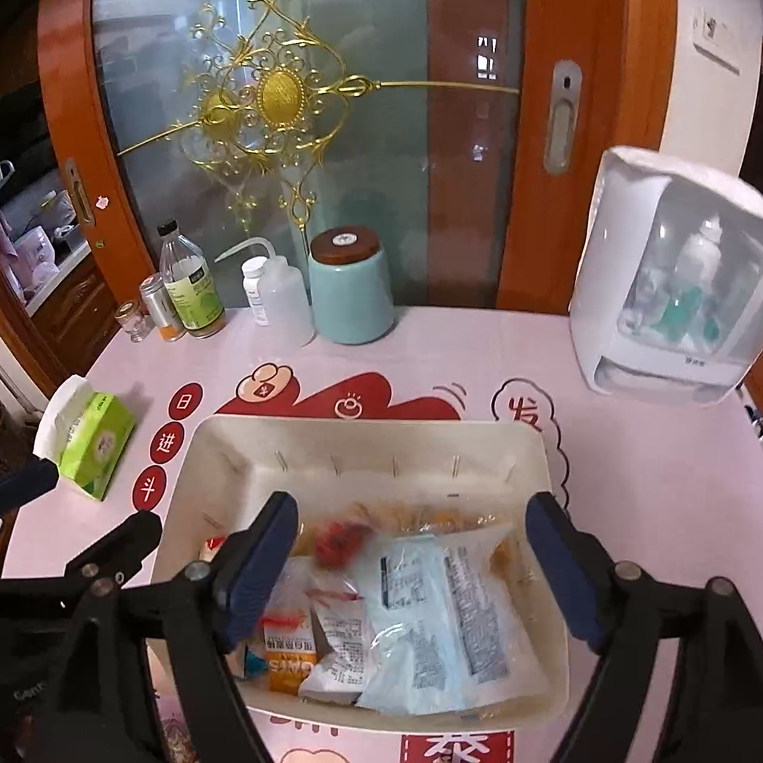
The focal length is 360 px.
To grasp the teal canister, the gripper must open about 4.0 inches.
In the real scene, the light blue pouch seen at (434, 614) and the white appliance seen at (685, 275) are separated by 15.9 inches, point to point.
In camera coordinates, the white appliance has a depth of 11.7 inches.
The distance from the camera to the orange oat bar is 8.8 inches.
